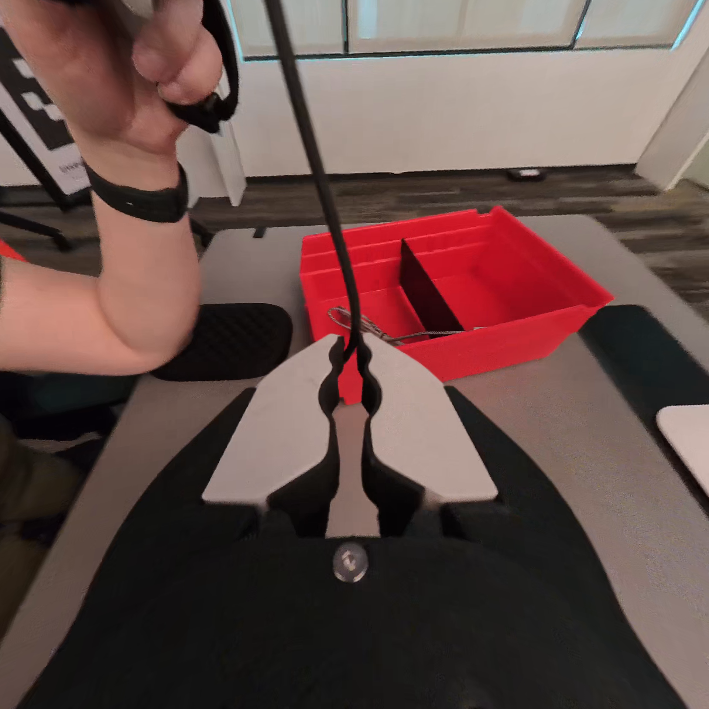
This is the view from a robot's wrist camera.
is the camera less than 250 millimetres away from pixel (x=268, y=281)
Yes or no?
No.
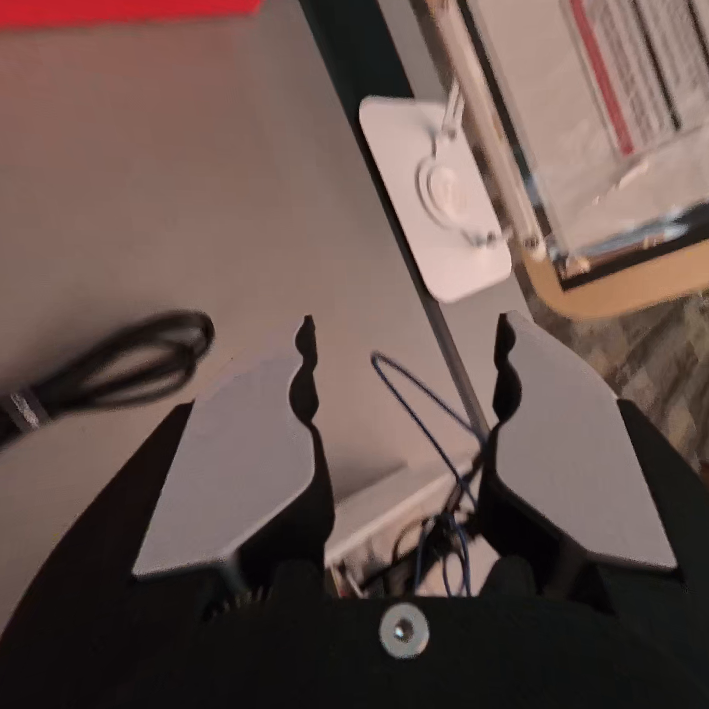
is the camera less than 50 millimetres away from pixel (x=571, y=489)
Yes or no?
No.
